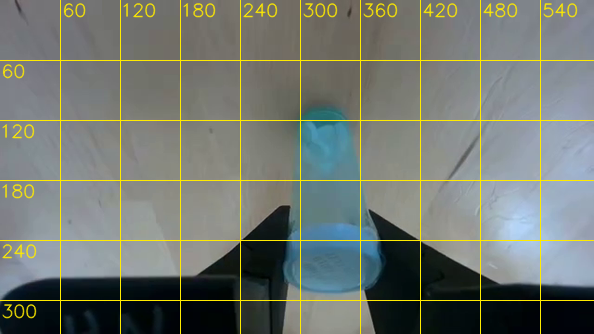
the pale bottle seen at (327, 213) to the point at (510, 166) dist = 104 millimetres.
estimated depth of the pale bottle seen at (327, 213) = 79 millimetres.
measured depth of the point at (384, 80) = 106 millimetres.
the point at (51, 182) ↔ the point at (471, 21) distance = 184 millimetres.
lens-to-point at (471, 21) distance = 93 millimetres.
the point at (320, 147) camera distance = 101 millimetres.
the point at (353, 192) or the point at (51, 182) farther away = The point at (51, 182).
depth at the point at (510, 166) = 134 millimetres.
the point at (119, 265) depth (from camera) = 190 millimetres.
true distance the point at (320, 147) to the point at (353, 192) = 21 millimetres.
